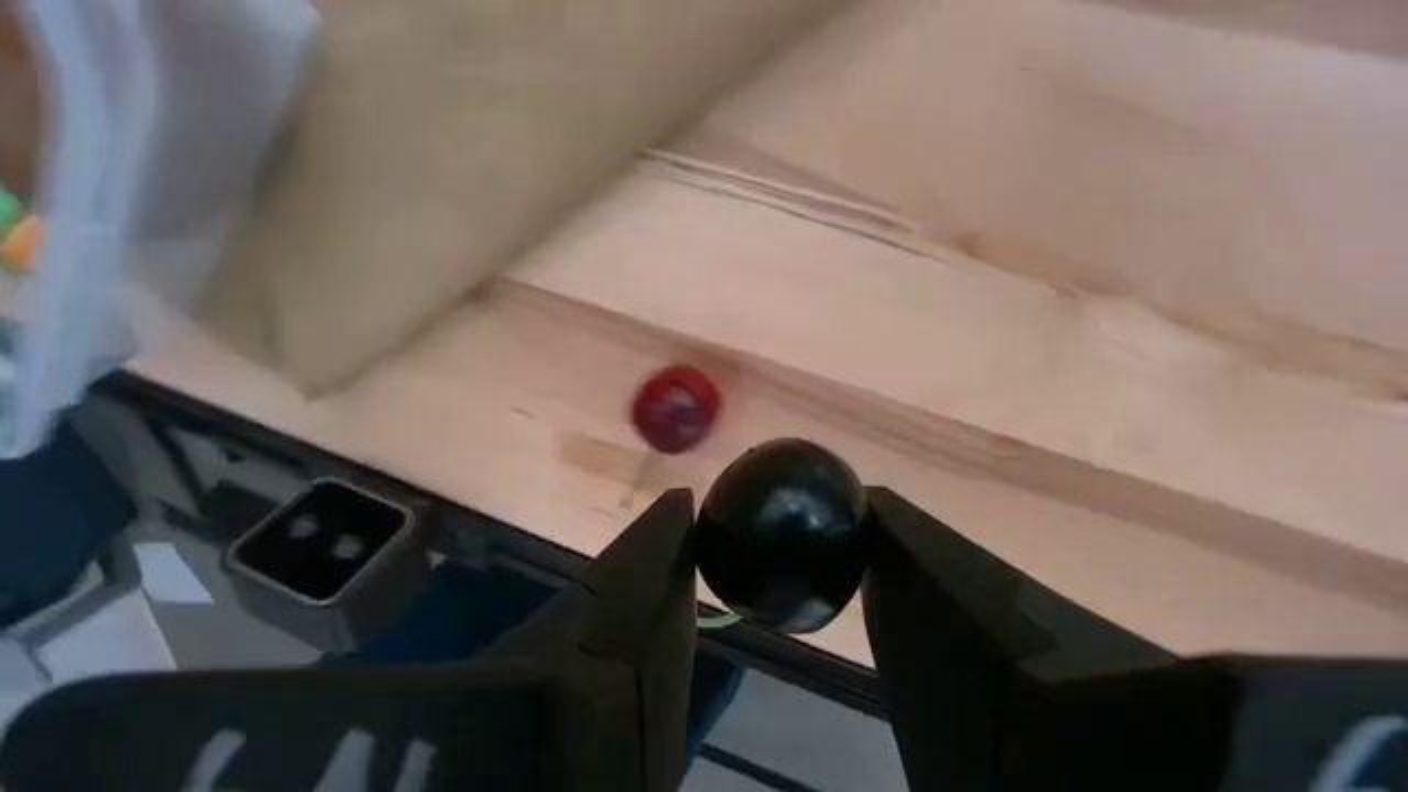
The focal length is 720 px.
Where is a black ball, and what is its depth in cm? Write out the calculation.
Pixel: (779, 537)
Edges: (781, 441), (781, 630)
Size in the image = 630 − 441 = 189 px
True size ≈ 2.6 cm
Distance from the camera = focal length × true size / size in the image = 720 × 2.6 / 189 = 9.9 cm
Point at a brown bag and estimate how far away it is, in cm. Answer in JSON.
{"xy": [480, 108], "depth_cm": 16.5}
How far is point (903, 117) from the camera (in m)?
0.142
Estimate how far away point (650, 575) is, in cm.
7.6
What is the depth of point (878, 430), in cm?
18.0
